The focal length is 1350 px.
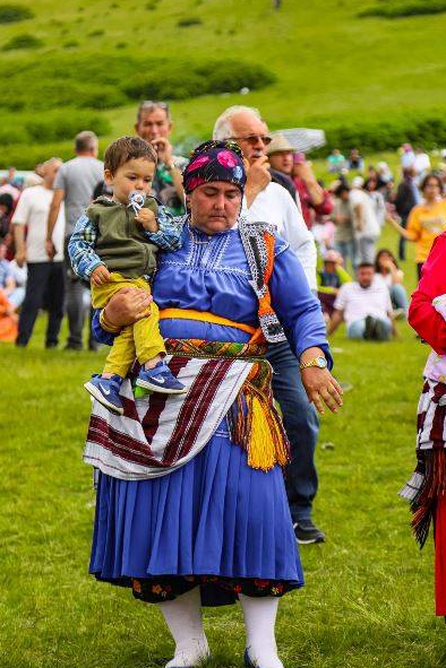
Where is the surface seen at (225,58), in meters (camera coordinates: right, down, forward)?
(0.14, -13.98, 68.02)

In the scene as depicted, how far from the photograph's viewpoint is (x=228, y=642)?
19.3 ft

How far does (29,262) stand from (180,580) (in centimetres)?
909

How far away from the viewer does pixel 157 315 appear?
5293 mm

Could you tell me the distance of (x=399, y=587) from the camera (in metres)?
6.78

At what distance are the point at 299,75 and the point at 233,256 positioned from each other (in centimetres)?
6324

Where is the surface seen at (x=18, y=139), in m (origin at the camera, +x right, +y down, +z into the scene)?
(-8.57, -8.17, 56.46)

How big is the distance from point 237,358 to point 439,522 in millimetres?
1035

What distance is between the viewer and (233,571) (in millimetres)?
5067

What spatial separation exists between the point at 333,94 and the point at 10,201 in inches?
1703

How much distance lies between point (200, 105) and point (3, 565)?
54532 mm

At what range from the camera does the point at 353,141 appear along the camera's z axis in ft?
163

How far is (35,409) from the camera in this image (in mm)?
11158

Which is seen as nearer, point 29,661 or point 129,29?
point 29,661

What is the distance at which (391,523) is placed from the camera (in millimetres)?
8166

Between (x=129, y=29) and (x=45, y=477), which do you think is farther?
(x=129, y=29)

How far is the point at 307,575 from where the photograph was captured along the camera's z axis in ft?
23.3

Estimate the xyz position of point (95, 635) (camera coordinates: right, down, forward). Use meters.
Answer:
(-0.58, 1.37, 6.15)

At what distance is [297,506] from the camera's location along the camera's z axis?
7673 millimetres

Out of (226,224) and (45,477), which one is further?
(45,477)

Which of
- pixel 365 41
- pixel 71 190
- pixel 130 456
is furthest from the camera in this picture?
pixel 365 41

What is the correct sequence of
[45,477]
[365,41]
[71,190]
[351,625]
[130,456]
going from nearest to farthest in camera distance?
[130,456] → [351,625] → [45,477] → [71,190] → [365,41]

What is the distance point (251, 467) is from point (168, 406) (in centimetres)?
40
